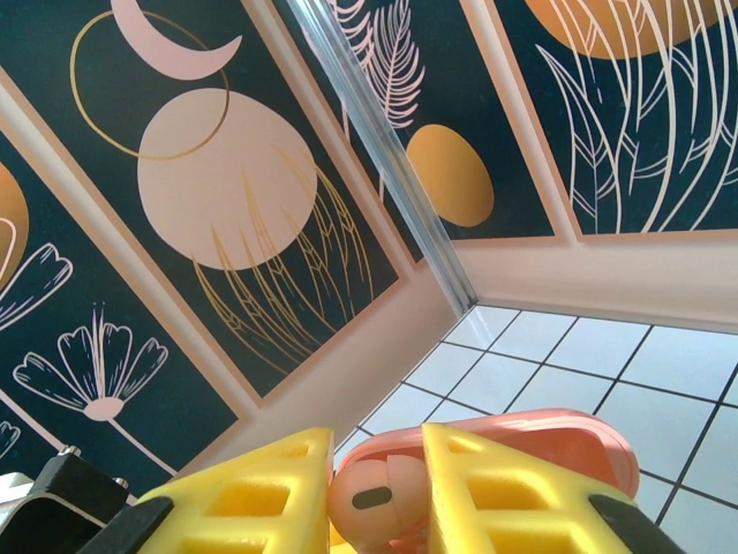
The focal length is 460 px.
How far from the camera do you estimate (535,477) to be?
69mm

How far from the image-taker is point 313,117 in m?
0.708

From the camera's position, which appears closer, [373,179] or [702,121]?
[702,121]

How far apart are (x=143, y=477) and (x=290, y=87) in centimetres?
58.8

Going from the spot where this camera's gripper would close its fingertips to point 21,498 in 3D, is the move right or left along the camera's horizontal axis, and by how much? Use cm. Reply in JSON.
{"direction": "left", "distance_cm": 8.5}

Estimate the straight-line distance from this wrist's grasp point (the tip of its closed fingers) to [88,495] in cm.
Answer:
8.1

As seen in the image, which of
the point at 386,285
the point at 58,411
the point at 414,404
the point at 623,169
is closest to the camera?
the point at 623,169

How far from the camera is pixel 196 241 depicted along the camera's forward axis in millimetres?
626

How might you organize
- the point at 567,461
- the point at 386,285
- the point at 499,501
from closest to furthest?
1. the point at 499,501
2. the point at 567,461
3. the point at 386,285

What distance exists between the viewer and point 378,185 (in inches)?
30.56

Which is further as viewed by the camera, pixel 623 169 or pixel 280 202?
pixel 280 202

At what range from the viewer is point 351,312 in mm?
759

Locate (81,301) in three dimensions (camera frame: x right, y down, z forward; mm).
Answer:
(-354, 25, 557)

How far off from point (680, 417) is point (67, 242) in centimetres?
70.3

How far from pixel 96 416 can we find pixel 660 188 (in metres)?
0.718

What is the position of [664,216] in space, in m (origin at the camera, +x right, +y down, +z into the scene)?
(0.331, -0.073, 0.504)

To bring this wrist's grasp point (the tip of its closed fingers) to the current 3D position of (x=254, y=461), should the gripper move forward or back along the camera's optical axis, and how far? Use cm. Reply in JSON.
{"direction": "back", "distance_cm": 1.9}

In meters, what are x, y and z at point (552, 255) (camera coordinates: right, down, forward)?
(0.269, -0.038, 0.663)

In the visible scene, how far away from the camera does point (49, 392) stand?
0.543 m

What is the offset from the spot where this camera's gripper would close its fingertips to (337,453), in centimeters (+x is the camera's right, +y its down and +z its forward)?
(-4.8, 21.7, 57.5)

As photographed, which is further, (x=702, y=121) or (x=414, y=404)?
(x=414, y=404)

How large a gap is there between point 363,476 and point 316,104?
0.702 metres

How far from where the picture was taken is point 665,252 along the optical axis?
529 millimetres

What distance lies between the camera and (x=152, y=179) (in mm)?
593

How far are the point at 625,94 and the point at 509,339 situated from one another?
0.362 metres

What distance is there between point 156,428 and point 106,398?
0.248ft

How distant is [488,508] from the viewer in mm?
71
